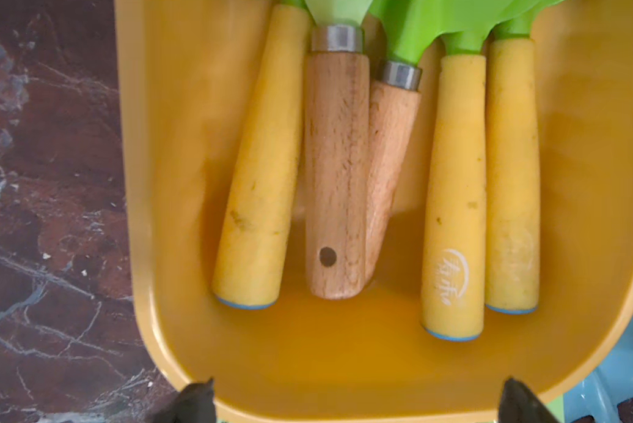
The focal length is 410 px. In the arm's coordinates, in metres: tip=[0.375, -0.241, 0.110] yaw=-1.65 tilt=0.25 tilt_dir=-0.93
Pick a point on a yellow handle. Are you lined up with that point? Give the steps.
Yellow handle: at (256, 222)
Spot straight below the gripper: (327, 279)
Gap right in the picture ≈ -0.023 m
Gap up in the picture ≈ 0.017 m
Picture right, in the arm's axes = (cos(yaw), sin(yaw)) = (cos(-1.65), sin(-1.65)) = (-0.079, -0.997)
Picture up, in the arm's axes = (-sin(yaw), cos(yaw)) = (0.997, -0.079)
Move = gap right * picture right + gap up * picture up = -0.023 * (-0.079, -0.997) + 0.017 * (0.997, -0.079) = (0.019, 0.022) m
New position = tip + move = (0.375, -0.241) + (0.019, 0.022) = (0.394, -0.219) m
Length of the move = sqrt(0.019^2 + 0.022^2) = 0.029 m
Lined up (within 0.02 m)? 0.029 >= 0.02, so no
